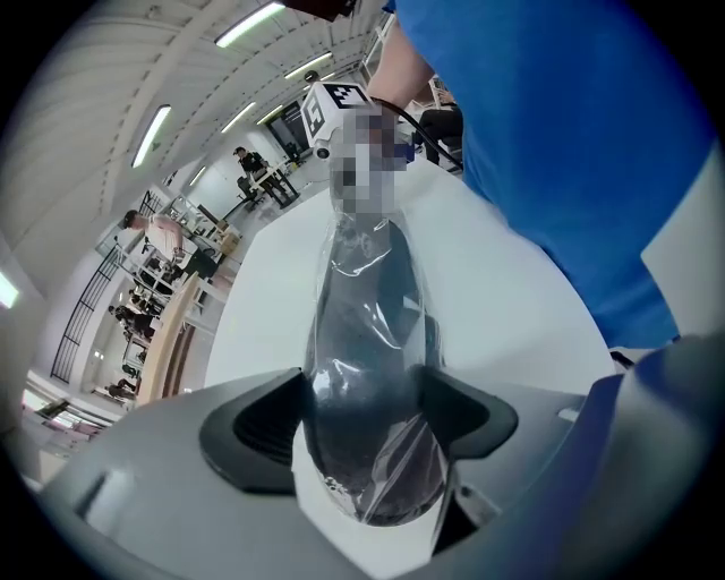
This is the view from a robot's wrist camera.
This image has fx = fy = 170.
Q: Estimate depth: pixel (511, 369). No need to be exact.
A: 12 cm
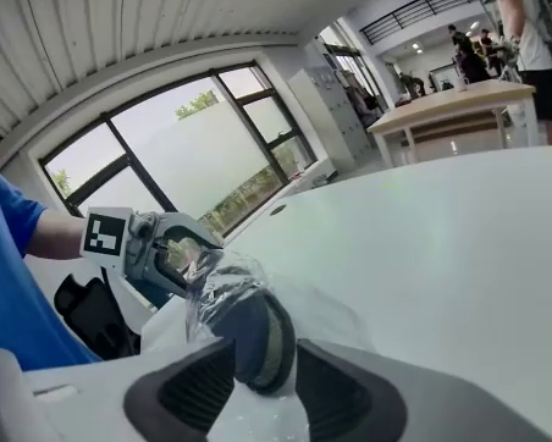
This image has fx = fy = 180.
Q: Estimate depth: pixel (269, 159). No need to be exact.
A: 291 cm
